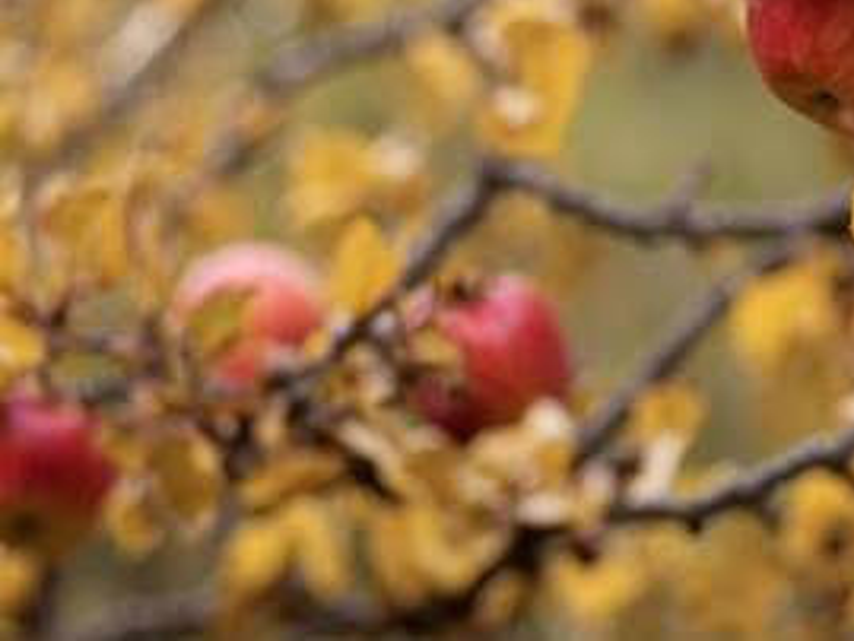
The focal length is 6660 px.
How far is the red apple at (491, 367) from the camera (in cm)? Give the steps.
Edges: (411, 393), (563, 328)
True span ≈ 5.8 cm
Span in pixels = √((563 − 411)² + (393 − 328)²) = 165 px
Distance from the camera = focal length × true span ÷ span in pixels = 6660 × 5.8 ÷ 165 = 234.1 cm
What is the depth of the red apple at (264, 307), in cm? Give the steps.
Edges: (219, 366), (324, 286)
True span ≈ 5.1 cm
Span in pixels = √((324 − 219)² + (366 − 286)²) = 132 px
Distance from the camera = focal length × true span ÷ span in pixels = 6660 × 5.1 ÷ 132 = 257.3 cm
